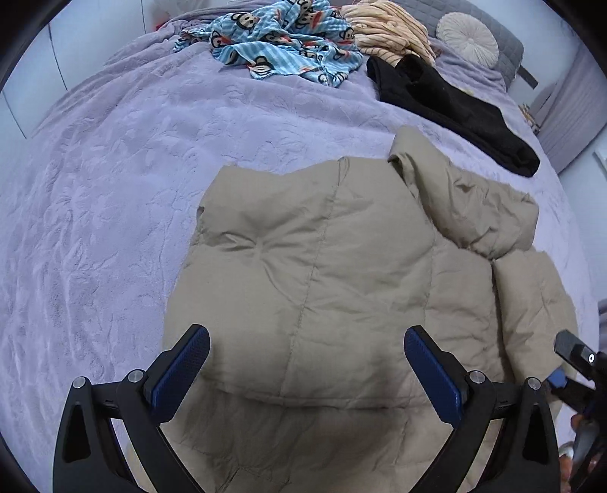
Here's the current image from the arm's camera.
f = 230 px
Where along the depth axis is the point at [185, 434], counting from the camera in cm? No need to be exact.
approx. 12 cm
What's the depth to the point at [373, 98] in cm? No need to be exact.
approx. 35 cm
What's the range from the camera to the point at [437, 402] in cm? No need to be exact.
approx. 7 cm
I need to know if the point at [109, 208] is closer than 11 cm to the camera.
no
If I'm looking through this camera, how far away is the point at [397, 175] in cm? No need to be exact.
approx. 22 cm
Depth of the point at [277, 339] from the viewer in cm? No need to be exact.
approx. 15 cm
